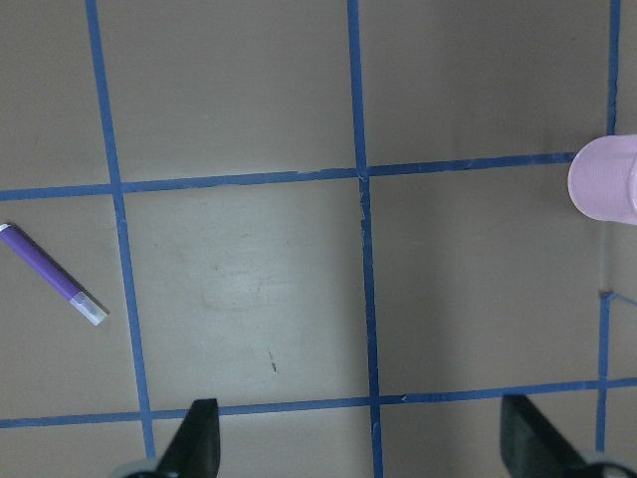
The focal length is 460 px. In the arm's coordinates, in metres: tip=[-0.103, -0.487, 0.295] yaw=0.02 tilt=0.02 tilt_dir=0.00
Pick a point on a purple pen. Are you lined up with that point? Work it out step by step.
Purple pen: at (12, 236)
Where the gripper would land: (331, 263)
Gap right in the image ≈ -0.309 m
Gap up in the image ≈ 0.036 m
Image right, in the arm's axes = (cos(yaw), sin(yaw)) = (cos(0.02), sin(0.02)) = (1.000, 0.020)
Image up, in the arm's axes = (-sin(yaw), cos(yaw)) = (-0.020, 1.000)
Move = gap right × image right + gap up × image up = -0.309 × (1.000, 0.020) + 0.036 × (-0.020, 1.000) = (-0.310, 0.030) m
Goal = tip + move = (-0.103, -0.487) + (-0.310, 0.030) = (-0.413, -0.457) m
Length of the move = √((-0.310)² + 0.030²) = 0.311 m
Lined up (within 0.02 m)? 0.311 ≥ 0.02, so no
